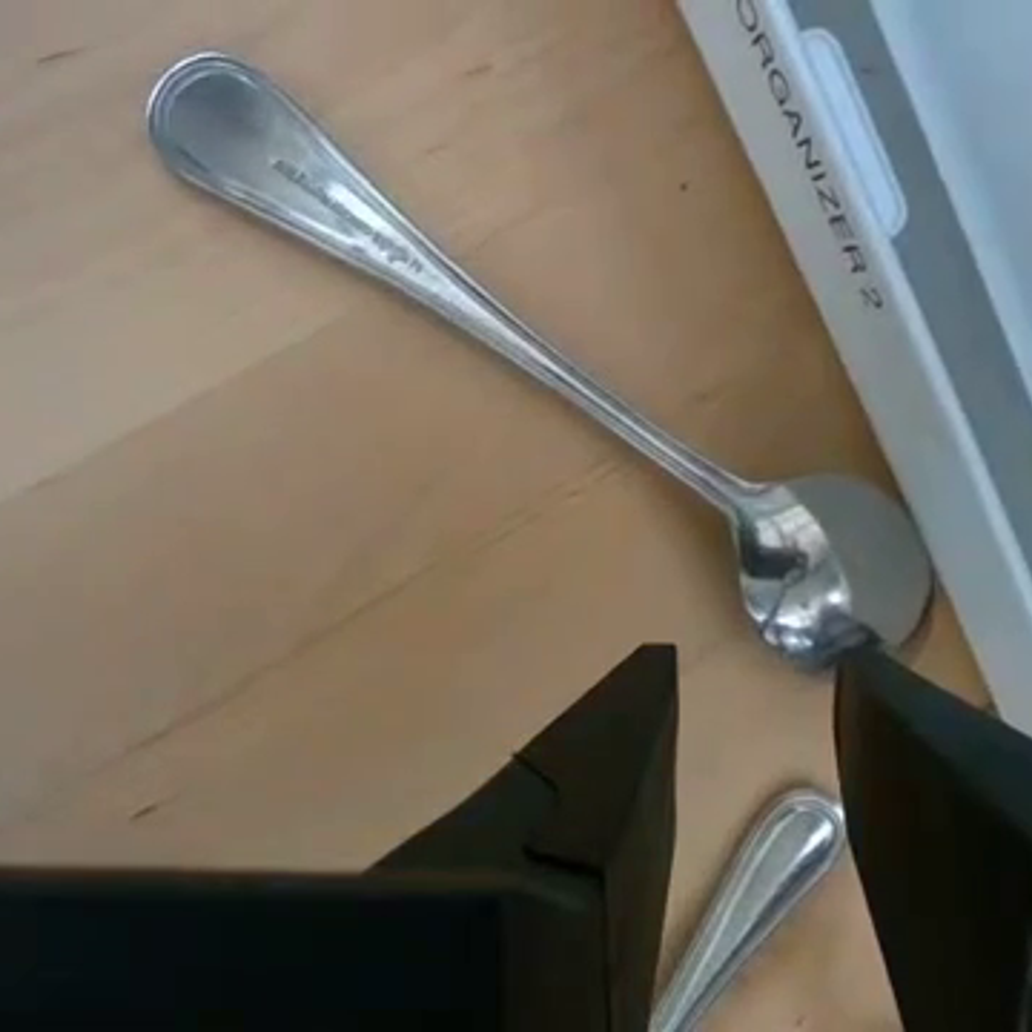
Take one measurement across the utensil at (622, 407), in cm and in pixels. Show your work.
Real size: about 17.5 cm
Edges: (185, 61), (911, 636)
Size in the image = sqrt((911 - 185)^2 + (636 - 61)^2) = 926 px
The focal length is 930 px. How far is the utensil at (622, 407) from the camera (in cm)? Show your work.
Depth = focal length * real size / size in the image = 930 * 17.5 / 926 = 17.6 cm
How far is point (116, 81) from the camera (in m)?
0.149
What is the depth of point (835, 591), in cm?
19.6
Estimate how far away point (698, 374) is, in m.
0.184
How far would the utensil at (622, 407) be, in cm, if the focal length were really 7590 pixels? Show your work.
Depth = focal length * real size / size in the image = 7590 * 17.5 / 926 = 143.4 cm
